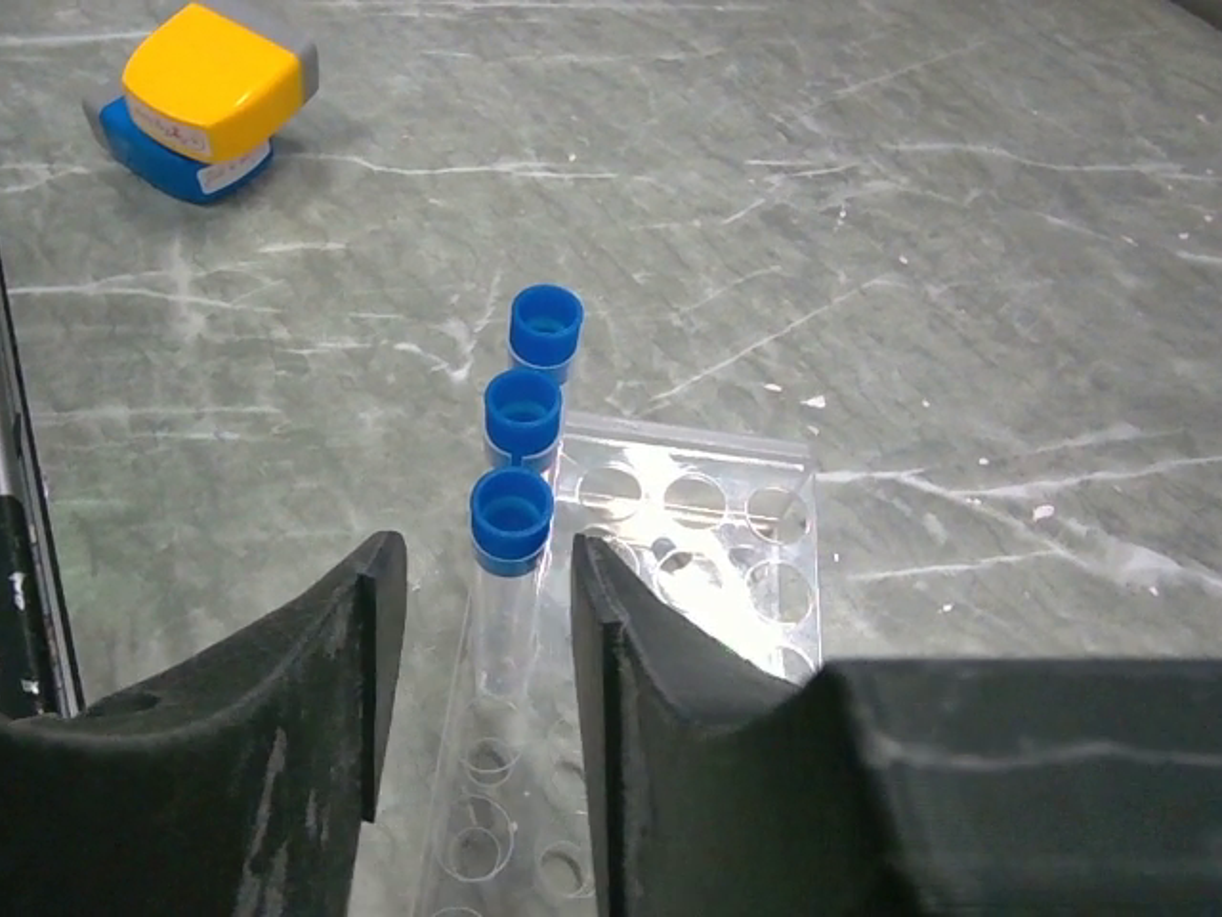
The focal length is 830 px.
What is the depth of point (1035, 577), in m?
0.217
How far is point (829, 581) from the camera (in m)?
0.215
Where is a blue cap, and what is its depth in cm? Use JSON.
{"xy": [512, 497], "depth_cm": 13.1}
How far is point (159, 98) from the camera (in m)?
0.247
